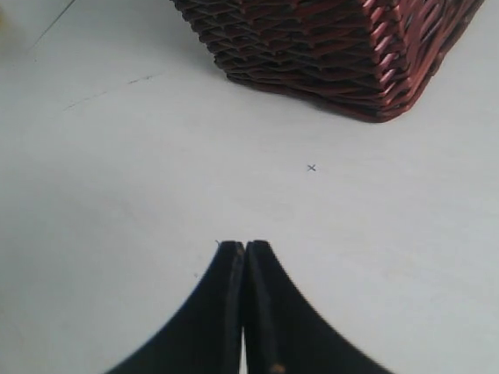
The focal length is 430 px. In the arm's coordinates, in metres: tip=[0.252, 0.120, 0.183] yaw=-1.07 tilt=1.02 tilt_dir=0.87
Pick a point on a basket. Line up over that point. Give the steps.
Basket: at (333, 21)
Going straight down, the gripper lands at: (401, 361)
Error right in the image ≈ 0.012 m, ignoring height (the point only appears left of the landing spot because of the viewpoint)
Error up in the image ≈ 0.207 m
Image right, in the arm's axes = (cos(yaw), sin(yaw)) = (cos(-1.07), sin(-1.07)) = (0.480, -0.877)
Image up, in the arm's axes = (-sin(yaw), cos(yaw)) = (0.877, 0.480)
Move = error right × image right + error up × image up = 0.012 × (0.480, -0.877) + 0.207 × (0.877, 0.480) = (0.187, 0.089) m
New position = tip + move = (0.252, 0.120) + (0.187, 0.089) = (0.439, 0.209) m
Distance to move = √(0.187² + 0.089²) = 0.207 m
Lined up before the move (within 0.02 m)? 0.207 ≥ 0.02, so no
